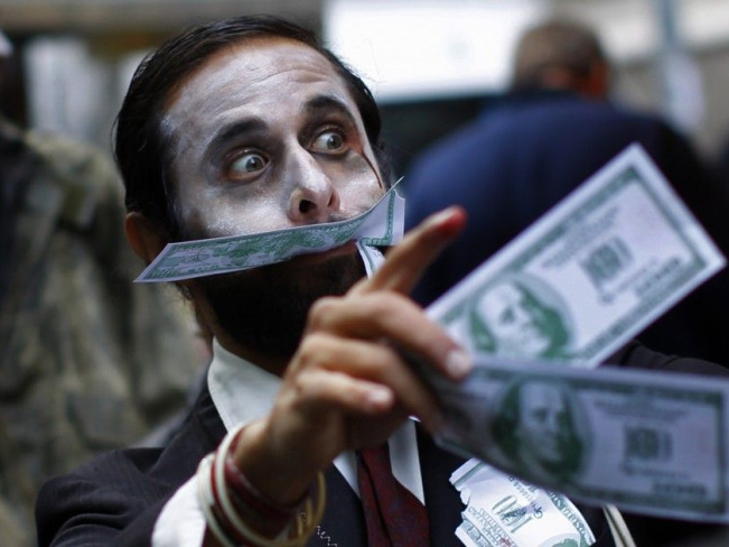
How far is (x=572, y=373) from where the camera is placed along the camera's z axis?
5.18 ft

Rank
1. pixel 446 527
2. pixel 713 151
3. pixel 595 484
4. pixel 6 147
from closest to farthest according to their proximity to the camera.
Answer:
pixel 595 484
pixel 446 527
pixel 6 147
pixel 713 151

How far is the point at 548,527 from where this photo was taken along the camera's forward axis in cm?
219

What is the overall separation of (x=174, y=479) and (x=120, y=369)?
2.00m

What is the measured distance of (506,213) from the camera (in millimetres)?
4552

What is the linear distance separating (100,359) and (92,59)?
3111 millimetres

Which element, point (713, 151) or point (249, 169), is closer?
point (249, 169)

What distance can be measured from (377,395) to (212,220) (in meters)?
0.92

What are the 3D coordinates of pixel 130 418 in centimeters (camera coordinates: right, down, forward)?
(-66, 41, 424)

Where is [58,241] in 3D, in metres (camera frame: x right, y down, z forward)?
(-0.88, -0.09, 4.32)

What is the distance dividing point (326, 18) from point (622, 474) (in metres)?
6.53

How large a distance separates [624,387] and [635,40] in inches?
386

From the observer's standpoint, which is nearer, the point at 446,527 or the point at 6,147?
the point at 446,527

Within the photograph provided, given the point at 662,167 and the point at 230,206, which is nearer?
the point at 230,206

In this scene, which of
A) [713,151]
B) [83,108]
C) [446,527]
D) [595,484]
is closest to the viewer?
[595,484]

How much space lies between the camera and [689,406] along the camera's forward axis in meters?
1.59

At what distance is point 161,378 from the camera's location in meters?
4.31

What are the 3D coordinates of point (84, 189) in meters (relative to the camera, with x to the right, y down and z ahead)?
(-0.82, -0.24, 4.38)

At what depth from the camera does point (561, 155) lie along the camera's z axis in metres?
4.57

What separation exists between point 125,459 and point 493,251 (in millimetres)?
2239

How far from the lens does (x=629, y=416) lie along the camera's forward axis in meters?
1.60

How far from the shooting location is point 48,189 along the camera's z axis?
436cm

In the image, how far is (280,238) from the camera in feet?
7.27
